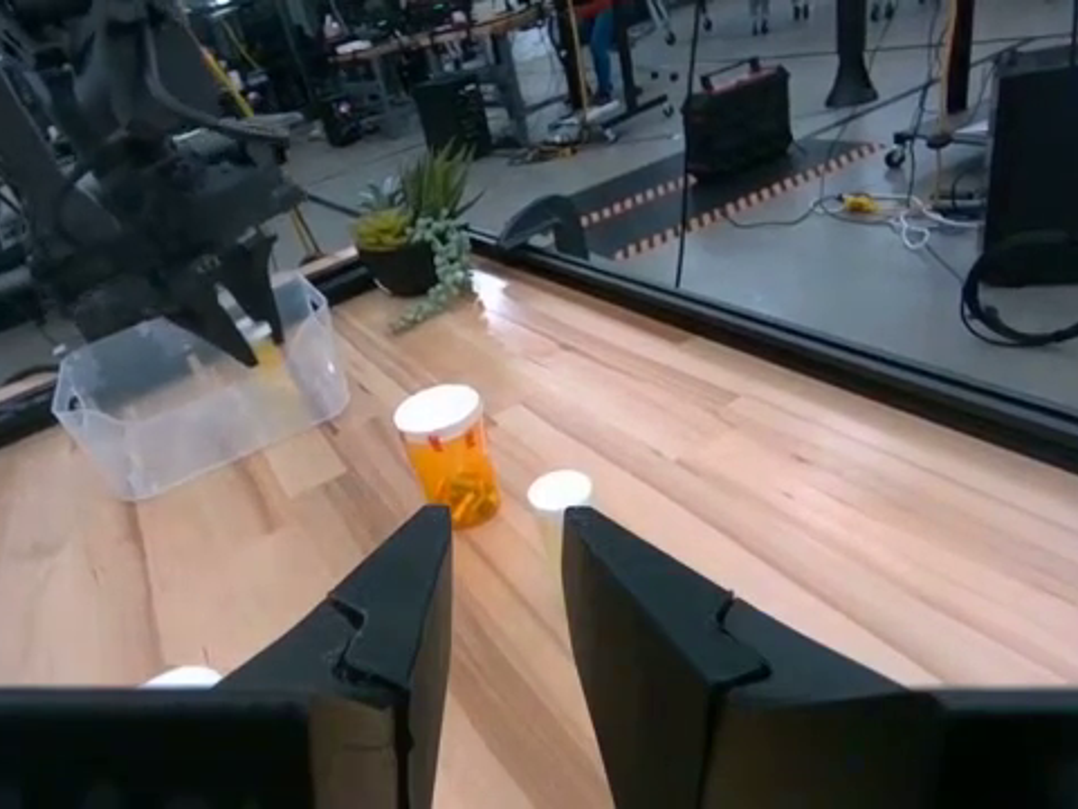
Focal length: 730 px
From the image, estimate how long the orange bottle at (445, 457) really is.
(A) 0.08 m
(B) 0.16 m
A
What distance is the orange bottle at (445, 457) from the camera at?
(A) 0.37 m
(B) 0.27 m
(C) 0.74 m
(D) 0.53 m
A
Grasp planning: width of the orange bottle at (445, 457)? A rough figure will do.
0.04 m.
